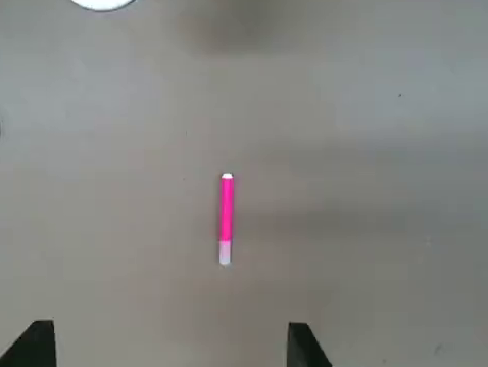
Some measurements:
To reach the pink pen, the hand has to go right.
